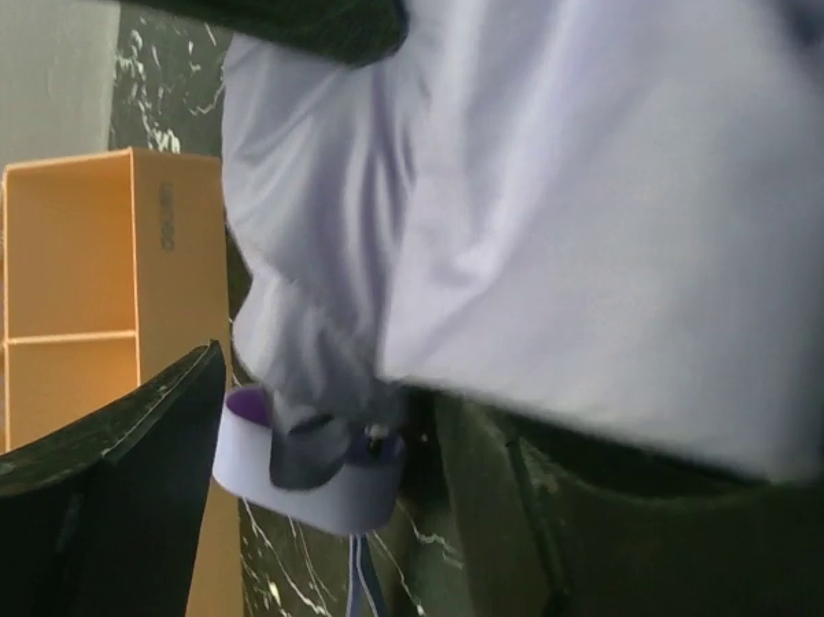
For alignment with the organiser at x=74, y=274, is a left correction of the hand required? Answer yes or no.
Yes.
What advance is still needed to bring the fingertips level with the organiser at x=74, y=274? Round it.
0.11 meters.
